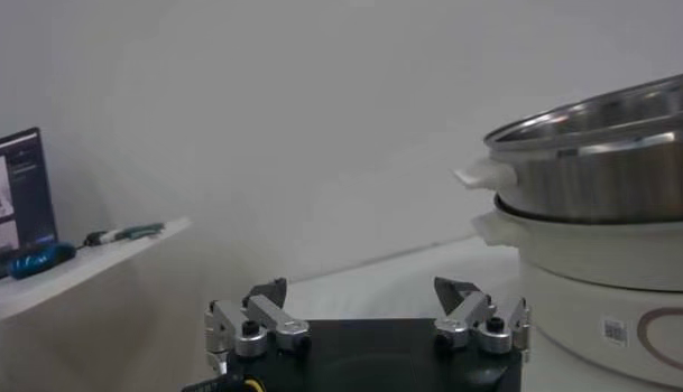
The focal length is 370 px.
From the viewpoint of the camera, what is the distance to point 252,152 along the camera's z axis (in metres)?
0.762

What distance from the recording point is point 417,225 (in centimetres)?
75.5

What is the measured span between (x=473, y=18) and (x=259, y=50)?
407 mm

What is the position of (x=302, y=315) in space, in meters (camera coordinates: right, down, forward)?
(-0.067, 0.203, 0.626)

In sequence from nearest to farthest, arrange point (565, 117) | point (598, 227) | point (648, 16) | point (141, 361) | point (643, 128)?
1. point (643, 128)
2. point (598, 227)
3. point (565, 117)
4. point (648, 16)
5. point (141, 361)

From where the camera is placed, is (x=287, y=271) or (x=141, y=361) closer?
(x=287, y=271)

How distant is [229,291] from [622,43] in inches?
35.98

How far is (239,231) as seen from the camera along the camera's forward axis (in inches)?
31.40

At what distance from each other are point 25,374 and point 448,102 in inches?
47.80

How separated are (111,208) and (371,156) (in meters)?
0.592

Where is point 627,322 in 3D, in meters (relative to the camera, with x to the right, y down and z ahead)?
(0.228, 0.100, 0.289)

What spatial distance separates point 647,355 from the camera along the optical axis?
0.284 meters

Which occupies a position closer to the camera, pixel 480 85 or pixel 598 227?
pixel 598 227

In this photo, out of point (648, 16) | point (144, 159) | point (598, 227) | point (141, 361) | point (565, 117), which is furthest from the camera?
point (141, 361)

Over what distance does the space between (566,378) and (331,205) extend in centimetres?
51.1

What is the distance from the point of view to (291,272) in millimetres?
802

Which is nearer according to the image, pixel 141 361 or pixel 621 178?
pixel 621 178

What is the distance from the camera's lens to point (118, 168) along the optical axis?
2.628 ft

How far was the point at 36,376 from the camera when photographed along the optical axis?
928 mm

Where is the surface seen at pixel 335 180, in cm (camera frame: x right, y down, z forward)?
(-1.2, -3.1, 75.5)

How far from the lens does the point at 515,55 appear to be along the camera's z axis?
0.672m

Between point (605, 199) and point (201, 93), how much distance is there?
712 mm

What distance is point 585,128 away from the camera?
1.562 ft
